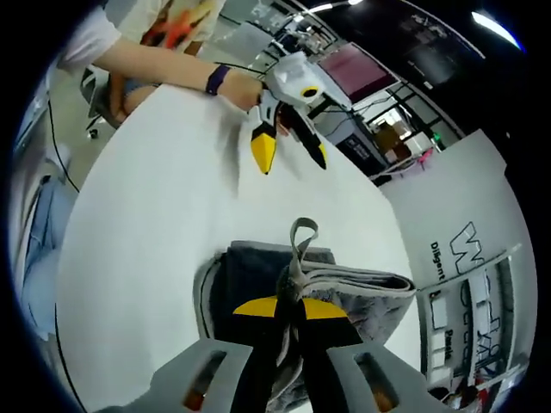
dist the spot at pixel (254, 218) to the spot at pixel (250, 83) (millimetres)? A rough figure will do. Leave out the unit. -> 223
Which one is closer up, the spot at pixel (409, 277) or the spot at pixel (333, 159)? -> spot at pixel (333, 159)
How far away does the spot at pixel (139, 145) sit from the point where this was shot (millimetres)? A rough figure will do. Leave out the unit. -> 152
Is the separation between the spot at pixel (250, 83) and the camera under 100 mm? (yes/no) -> No.
Determine whether the spot at pixel (254, 218) is positioned at a distance of less than 500 mm from the camera. (yes/no) -> Yes.
